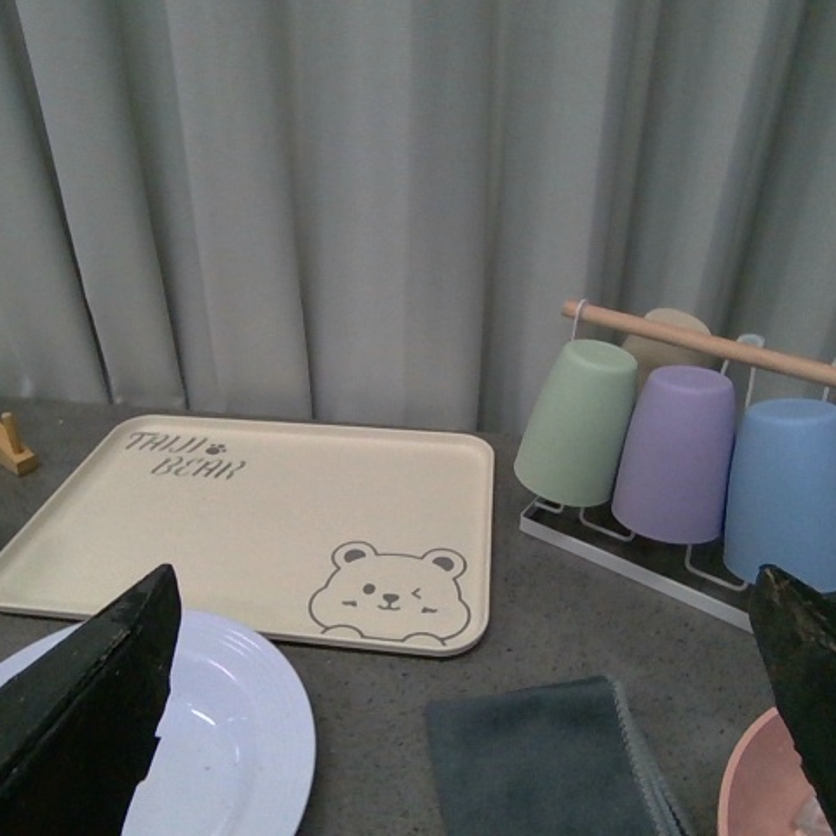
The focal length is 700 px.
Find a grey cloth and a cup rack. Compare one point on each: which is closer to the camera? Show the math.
Grey cloth: at (551, 758), depth ≈ 39.0 cm
Cup rack: at (685, 573), depth ≈ 52.0 cm
Compare the depths: 39.0 < 52.0
Closer: grey cloth
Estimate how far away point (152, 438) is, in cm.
71.9
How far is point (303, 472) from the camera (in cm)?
66.0
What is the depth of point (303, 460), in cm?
68.1
